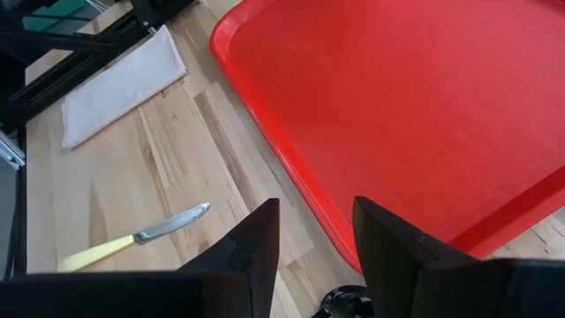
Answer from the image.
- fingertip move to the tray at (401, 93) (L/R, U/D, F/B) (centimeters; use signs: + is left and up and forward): (-11, 1, 22)
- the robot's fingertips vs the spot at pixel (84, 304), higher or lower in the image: higher
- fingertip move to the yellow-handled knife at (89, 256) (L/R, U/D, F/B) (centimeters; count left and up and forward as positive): (26, -18, 19)
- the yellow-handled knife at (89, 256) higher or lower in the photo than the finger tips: lower
